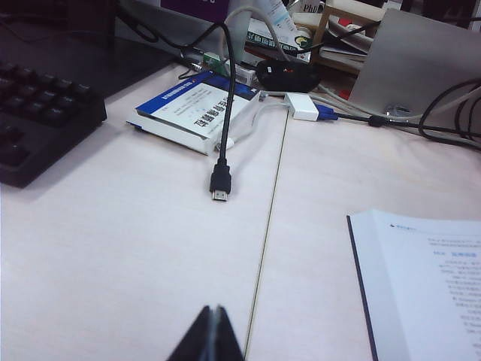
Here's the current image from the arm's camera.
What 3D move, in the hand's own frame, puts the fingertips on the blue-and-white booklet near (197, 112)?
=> Left 0.054 metres, down 0.048 metres, forward 0.337 metres.
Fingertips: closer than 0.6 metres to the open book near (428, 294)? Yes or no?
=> Yes.
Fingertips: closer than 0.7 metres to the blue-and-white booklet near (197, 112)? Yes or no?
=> Yes.
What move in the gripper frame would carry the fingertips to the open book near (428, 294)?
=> Right 0.156 metres, down 0.137 metres, forward 0.137 metres.
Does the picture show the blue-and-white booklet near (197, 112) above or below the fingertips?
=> Above.
